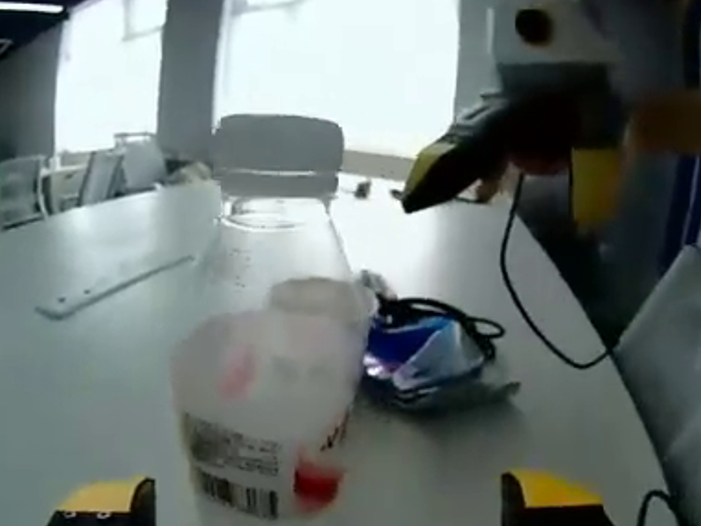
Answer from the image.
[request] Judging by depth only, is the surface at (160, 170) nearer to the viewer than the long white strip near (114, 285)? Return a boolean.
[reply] false
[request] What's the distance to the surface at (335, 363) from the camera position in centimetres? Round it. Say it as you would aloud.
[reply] nine centimetres
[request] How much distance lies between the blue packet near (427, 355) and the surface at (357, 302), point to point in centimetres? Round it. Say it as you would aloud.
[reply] eighteen centimetres
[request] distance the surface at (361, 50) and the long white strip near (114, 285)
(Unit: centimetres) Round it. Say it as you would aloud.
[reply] two hundred forty-three centimetres
